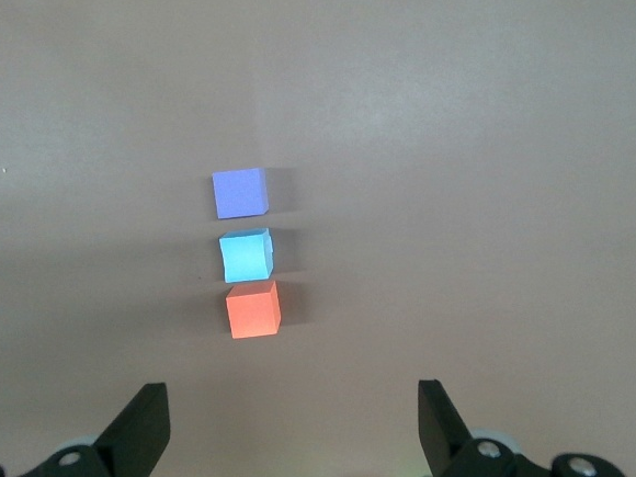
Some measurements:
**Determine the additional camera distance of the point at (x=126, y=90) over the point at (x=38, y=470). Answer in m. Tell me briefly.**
Roughly 0.478 m.

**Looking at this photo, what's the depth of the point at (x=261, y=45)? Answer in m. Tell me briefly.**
Around 0.565 m.

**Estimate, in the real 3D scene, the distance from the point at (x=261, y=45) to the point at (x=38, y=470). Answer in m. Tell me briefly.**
The distance is about 0.560 m.

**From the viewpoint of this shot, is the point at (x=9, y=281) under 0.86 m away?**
yes

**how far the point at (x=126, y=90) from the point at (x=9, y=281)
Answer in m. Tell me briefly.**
~0.339 m

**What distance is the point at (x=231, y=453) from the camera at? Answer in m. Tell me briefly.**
Approximately 0.686 m.

